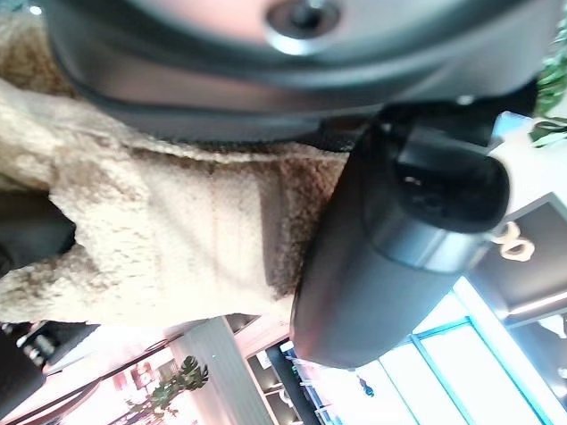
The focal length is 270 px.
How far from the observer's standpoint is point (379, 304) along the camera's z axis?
0.071 metres

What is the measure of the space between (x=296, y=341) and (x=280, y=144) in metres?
0.068

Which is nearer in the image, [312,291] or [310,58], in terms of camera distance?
[310,58]

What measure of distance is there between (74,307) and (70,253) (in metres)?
0.020

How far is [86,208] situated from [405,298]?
3.80 inches

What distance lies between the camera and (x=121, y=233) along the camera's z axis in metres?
0.085

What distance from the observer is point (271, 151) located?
0.077 meters

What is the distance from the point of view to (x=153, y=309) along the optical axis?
0.323 ft

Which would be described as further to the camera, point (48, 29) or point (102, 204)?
point (102, 204)

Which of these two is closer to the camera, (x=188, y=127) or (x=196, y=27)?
(x=196, y=27)

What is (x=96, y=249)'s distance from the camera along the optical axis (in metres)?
0.088

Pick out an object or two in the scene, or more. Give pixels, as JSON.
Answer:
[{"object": "tan cloth", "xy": [176, 239]}]

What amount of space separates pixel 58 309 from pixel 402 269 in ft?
0.378

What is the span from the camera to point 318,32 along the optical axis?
0.047 metres

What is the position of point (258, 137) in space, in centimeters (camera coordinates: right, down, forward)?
(-0.6, -2.0, 7.2)

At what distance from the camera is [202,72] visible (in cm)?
5.4

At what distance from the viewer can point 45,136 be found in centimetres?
8.7

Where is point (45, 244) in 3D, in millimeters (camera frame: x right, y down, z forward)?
(-77, 10, 91)
